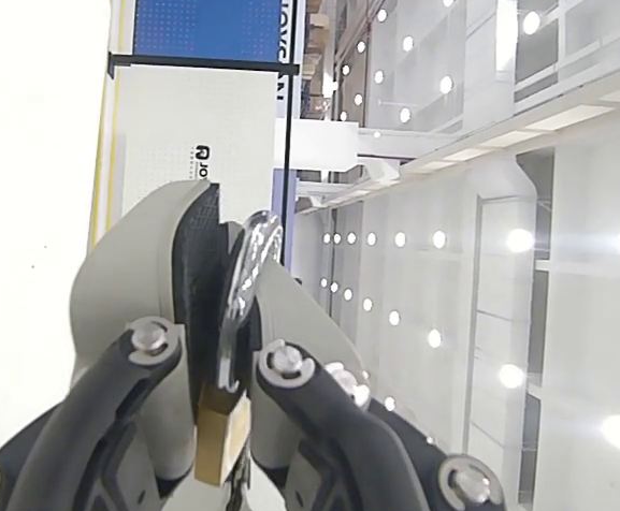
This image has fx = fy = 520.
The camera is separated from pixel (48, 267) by 19 inches.
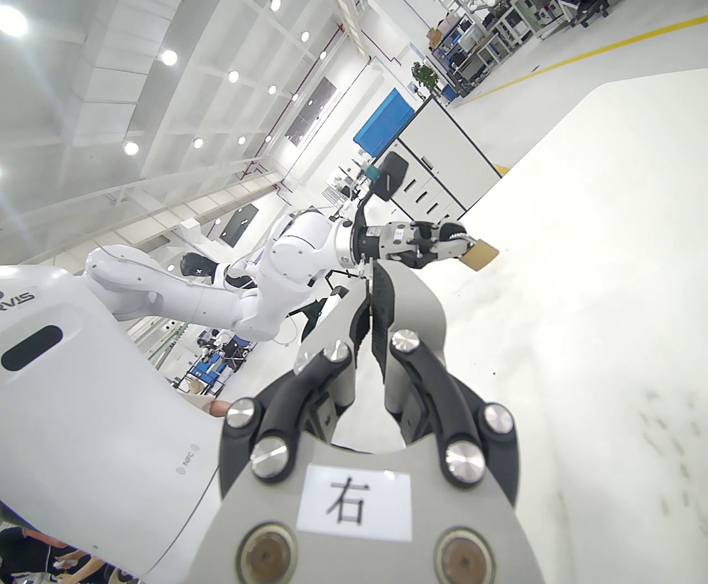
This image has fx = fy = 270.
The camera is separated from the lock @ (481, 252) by 14 inches.
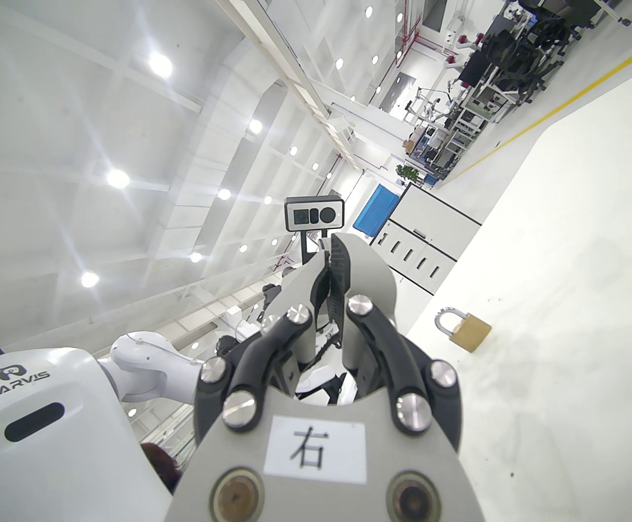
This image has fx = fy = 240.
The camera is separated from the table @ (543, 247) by 11 inches.
